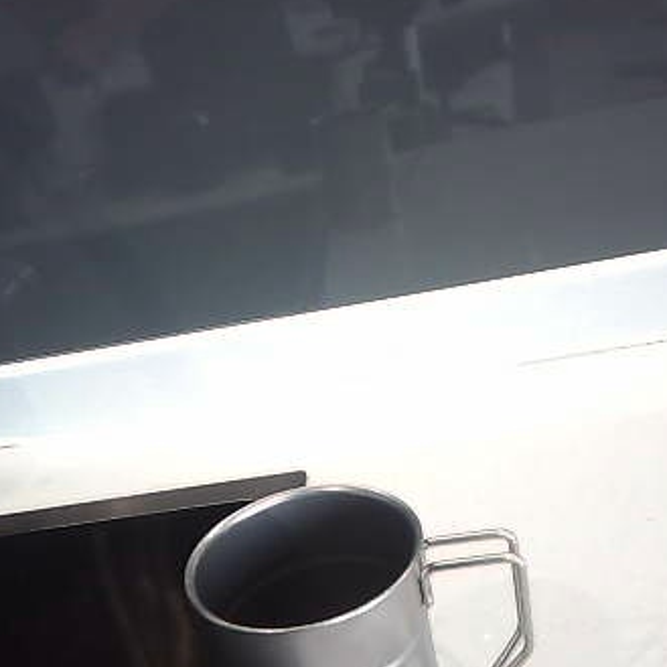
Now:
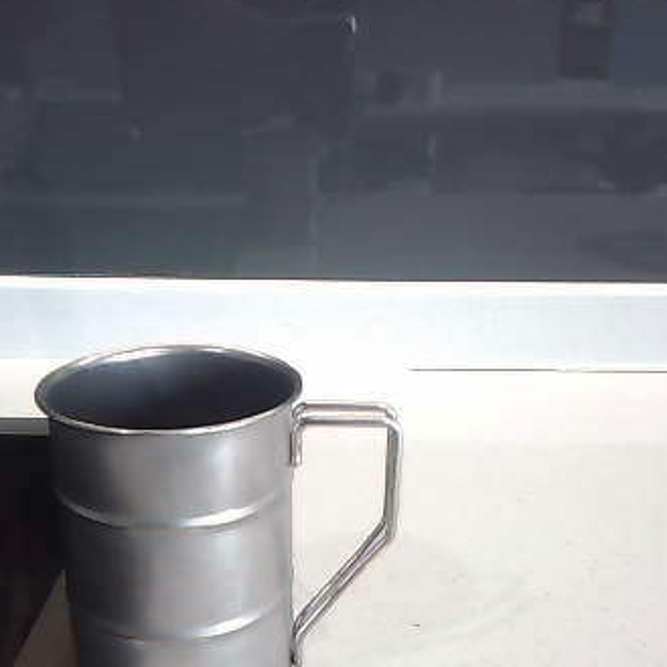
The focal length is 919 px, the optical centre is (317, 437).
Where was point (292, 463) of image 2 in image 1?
[426, 603]
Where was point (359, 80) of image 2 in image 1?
[421, 92]
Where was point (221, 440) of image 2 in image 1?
[362, 620]
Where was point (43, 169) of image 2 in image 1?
[133, 240]
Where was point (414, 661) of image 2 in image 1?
out of view
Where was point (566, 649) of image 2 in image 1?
out of view
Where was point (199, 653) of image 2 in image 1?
out of view
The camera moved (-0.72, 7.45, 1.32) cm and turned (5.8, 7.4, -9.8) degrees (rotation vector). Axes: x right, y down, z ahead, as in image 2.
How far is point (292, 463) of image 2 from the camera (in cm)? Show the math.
In image 1: (426, 603)
Lens distortion: small
Without the rotation = (426, 603) rotated by (-5.8, -7.4, 9.8) degrees = (270, 706)
Parallax in y = 706 - 463 = 243 px
Pixels from centre = 706 - 437 = 269 px
Depth = (focal length * move down - pixels from centre * move ahead) / parallax = (919 * 7.45 - 269 * 1.32) / 243 = (6846.55 - 355.08) / 243 = 6491.47 / 243 = 26.7 cm
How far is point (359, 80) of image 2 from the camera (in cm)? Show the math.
In image 1: (421, 92)
Lens distortion: small
Without the rotation = (421, 92) rotated by (-5.8, -7.4, 9.8) degrees = (348, 209)
Parallax in y = 209 - 80 = 129 px
Pixels from centre = 209 - 437 = -228 px
Depth = (focal length * move down - pixels from centre * move ahead) / parallax = (919 * 7.45 - (-228) * 1.32) / 129 = (6846.55 - (-300.96)) / 129 = 7147.51 / 129 = 55.4 cm
